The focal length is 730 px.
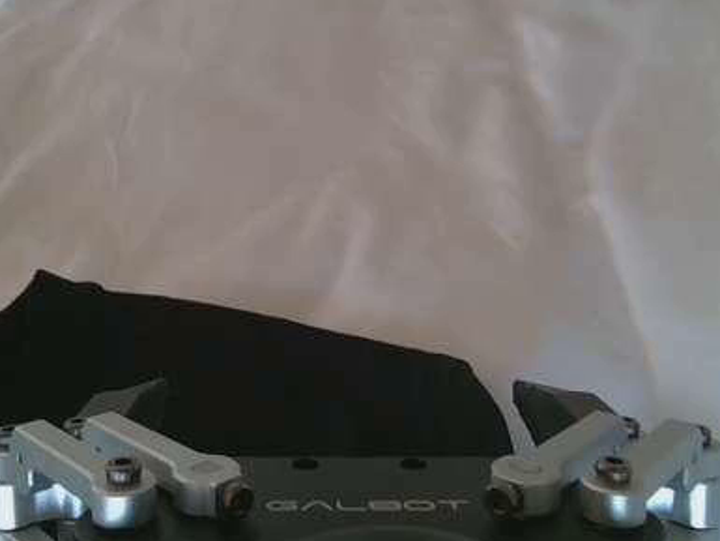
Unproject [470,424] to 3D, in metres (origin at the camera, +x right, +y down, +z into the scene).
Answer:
(0.035, 0.048, 0.239)

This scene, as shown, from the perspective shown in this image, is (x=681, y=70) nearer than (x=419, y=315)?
No

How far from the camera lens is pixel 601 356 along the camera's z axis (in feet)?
0.822

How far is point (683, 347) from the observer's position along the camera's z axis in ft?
0.807

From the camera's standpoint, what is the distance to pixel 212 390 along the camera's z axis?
0.880 ft

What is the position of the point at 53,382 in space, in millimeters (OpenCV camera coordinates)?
(-122, 45, 286)

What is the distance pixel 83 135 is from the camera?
40.5 cm

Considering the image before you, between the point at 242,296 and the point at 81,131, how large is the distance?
179 mm

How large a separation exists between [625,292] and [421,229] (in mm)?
82

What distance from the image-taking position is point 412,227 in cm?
30.5

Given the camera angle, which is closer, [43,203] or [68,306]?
[68,306]

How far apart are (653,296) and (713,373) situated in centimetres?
3.3

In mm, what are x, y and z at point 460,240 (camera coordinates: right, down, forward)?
(40, -12, 295)

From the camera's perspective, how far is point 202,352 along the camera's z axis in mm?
277

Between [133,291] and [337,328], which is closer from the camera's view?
[337,328]

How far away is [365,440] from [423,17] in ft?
0.824

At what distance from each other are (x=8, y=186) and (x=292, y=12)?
19.5 cm

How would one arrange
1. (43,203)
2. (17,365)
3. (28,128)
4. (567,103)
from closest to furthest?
1. (17,365)
2. (567,103)
3. (43,203)
4. (28,128)

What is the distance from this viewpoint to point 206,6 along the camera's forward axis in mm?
470

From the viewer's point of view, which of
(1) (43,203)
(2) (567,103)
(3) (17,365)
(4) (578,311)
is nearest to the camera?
(4) (578,311)

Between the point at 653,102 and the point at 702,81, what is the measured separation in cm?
2.2

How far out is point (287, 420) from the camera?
25.5 centimetres

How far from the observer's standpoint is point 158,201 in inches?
13.98
